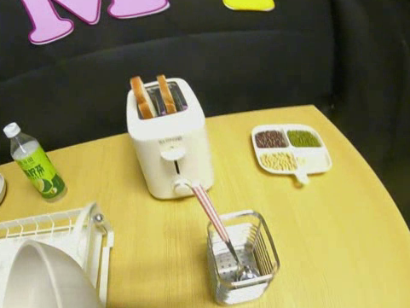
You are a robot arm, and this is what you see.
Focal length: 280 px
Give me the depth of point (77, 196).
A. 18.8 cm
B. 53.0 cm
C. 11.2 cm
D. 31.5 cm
B
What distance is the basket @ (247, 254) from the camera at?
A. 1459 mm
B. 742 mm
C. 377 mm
C
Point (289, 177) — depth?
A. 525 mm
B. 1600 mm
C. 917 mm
A
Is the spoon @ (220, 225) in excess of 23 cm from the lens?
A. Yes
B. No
A
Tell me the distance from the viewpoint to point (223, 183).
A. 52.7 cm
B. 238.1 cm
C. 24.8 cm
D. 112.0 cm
A
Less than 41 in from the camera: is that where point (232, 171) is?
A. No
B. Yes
B
